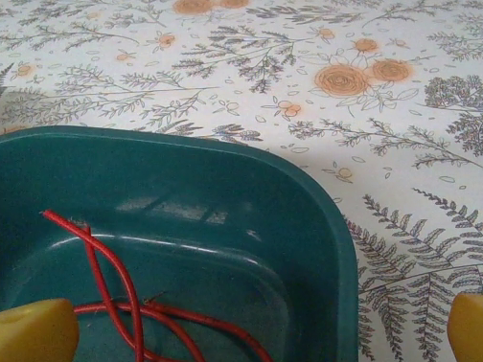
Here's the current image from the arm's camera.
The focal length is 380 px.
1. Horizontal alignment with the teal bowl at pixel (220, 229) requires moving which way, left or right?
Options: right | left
left
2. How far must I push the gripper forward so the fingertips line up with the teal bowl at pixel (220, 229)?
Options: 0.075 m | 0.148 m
0.075 m
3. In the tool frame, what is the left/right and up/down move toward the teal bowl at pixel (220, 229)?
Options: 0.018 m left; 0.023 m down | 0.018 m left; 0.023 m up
0.018 m left; 0.023 m down
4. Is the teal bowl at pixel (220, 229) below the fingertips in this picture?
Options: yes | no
no
